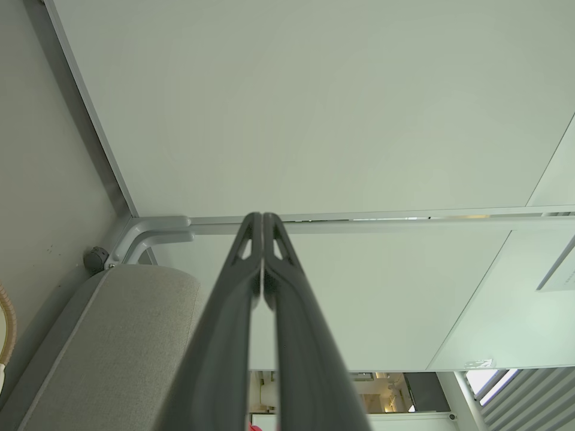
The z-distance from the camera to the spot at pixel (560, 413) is 250.6 cm.
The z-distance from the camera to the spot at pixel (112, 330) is 52.3 cm.
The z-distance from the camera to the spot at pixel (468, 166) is 79.4 cm.
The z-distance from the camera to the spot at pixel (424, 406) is 394.2 cm.
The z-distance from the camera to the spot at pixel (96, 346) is 49.7 cm.
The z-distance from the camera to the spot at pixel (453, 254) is 102.0 cm.
